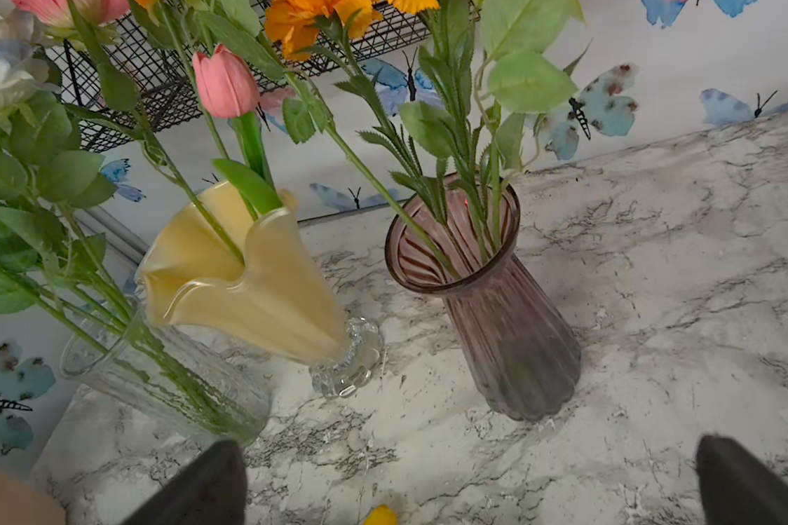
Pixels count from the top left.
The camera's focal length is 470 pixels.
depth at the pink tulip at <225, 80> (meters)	0.309
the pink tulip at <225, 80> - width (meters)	0.036
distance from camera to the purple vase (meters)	0.379
